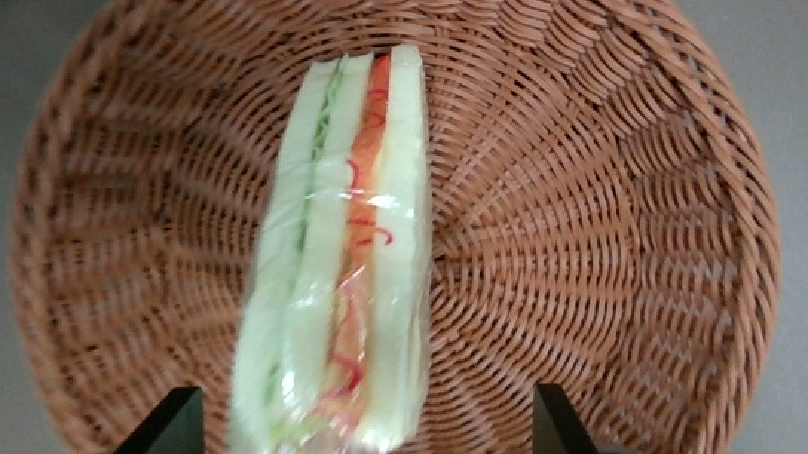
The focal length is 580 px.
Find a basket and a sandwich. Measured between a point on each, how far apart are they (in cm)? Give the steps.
Basket: pixel (593, 183), depth ≈ 25.1 cm
Sandwich: pixel (340, 272), depth ≈ 16.9 cm
Offset in the image plane ≈ 9.8 cm
Depth offset = 25.1 - 16.9 = 8.2 cm
Distance = √(offset in the image plane² + depth offset²) = √(9.8² + 8.2²) = 12.8 cm
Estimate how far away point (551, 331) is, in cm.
25.9
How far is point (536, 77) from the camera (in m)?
0.246
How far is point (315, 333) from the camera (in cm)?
16.0
